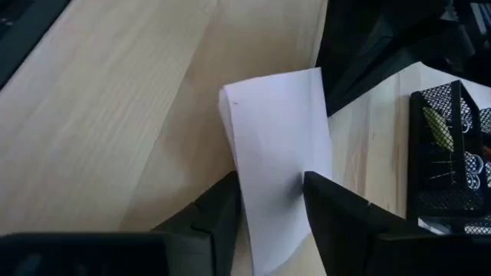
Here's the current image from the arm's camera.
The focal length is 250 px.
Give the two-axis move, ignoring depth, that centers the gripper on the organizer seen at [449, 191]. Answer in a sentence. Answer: Aiming the tool tip at the organizer without moving forward requires 12.7 centimeters right and 3.7 centimeters down.
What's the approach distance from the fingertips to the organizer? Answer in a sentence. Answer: In the gripper's forward direction, the gap from the tips to the organizer measures 4.9 centimeters.
